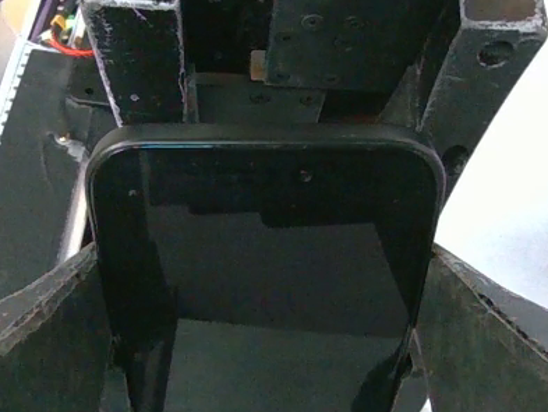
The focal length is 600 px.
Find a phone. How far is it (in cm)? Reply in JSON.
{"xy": [264, 224], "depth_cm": 12.2}
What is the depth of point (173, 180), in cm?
11.6
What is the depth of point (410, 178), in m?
0.118
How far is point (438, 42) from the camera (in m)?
0.140
